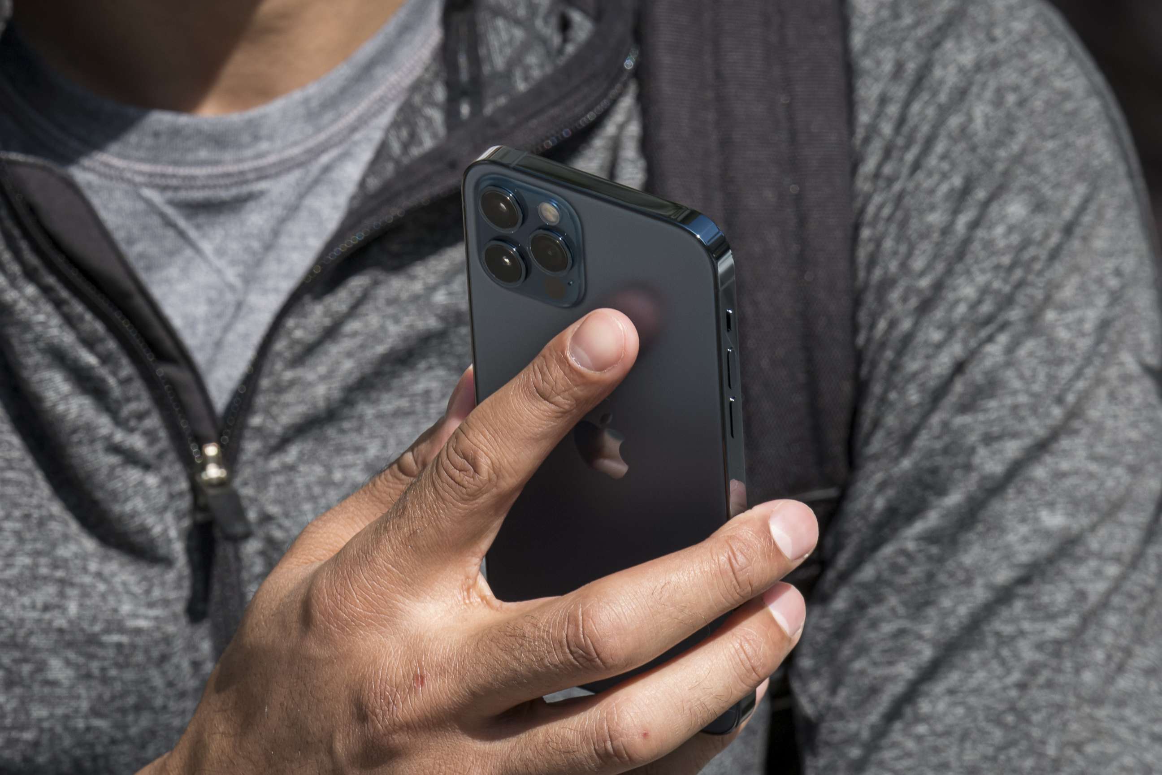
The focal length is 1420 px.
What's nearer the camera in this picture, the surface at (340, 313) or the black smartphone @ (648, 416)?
black smartphone @ (648, 416)
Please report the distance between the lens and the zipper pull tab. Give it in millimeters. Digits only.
494
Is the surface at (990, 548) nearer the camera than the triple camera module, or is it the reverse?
triple camera module
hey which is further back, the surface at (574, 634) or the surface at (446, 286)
surface at (446, 286)
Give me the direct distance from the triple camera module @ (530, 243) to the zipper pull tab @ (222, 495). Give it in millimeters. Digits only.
190
